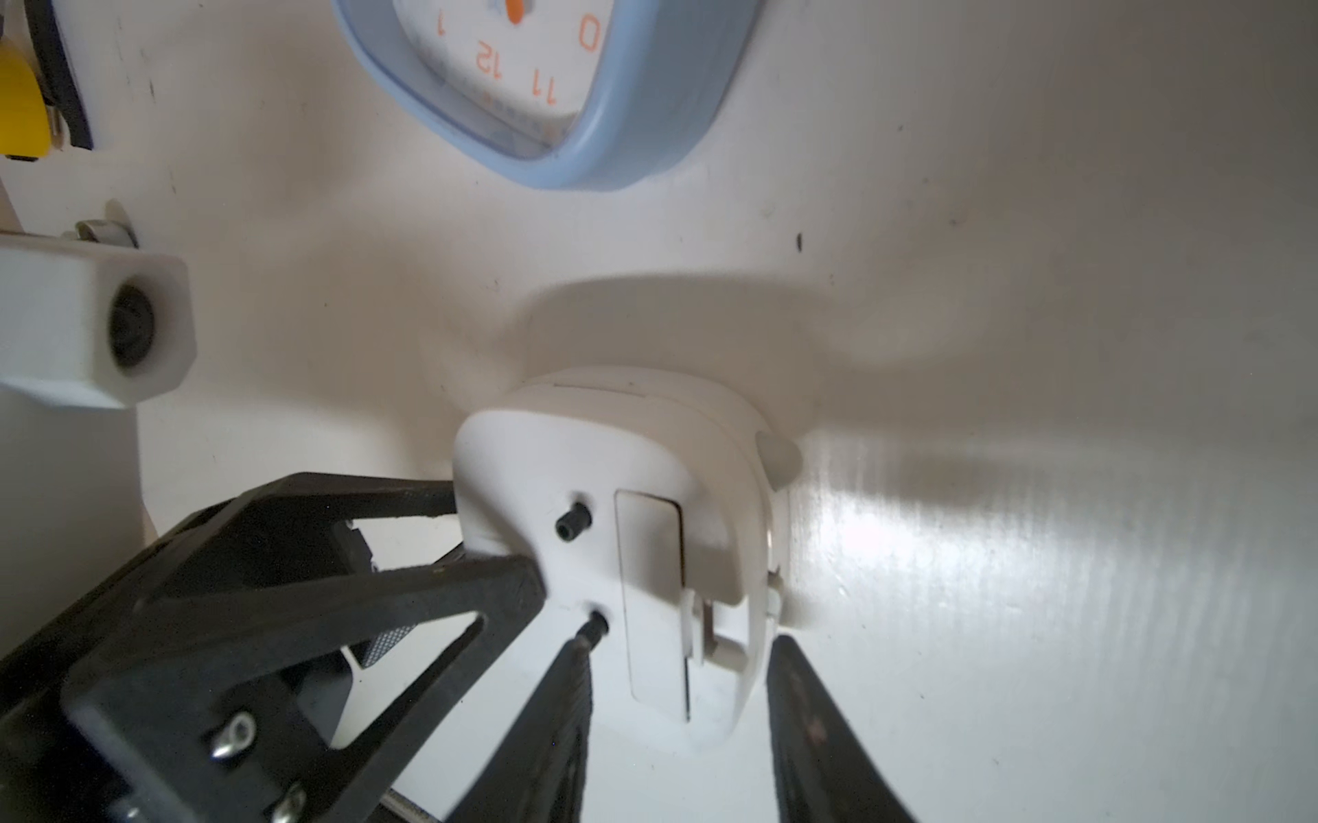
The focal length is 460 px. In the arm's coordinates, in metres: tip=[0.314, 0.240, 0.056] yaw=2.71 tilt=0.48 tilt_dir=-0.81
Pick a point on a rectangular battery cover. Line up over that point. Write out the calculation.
Rectangular battery cover: pixel (649, 605)
Spot straight below the gripper: (696, 625)
Gap right in the image ≈ -0.012 m
Gap up in the image ≈ 0.001 m
Image right, in the arm's axes = (cos(yaw), sin(yaw)) = (cos(2.71), sin(2.71)) = (-0.908, 0.418)
Image up, in the arm's axes = (-sin(yaw), cos(yaw)) = (-0.418, -0.908)
Move = gap right × image right + gap up × image up = -0.012 × (-0.908, 0.418) + 0.001 × (-0.418, -0.908) = (0.010, -0.006) m
Goal = tip + move = (0.314, 0.240) + (0.010, -0.006) = (0.324, 0.234) m
Distance to move = √(0.010² + (-0.006)²) = 0.012 m
Already lined up (within 0.02 m)? 0.012 < 0.02, so yes
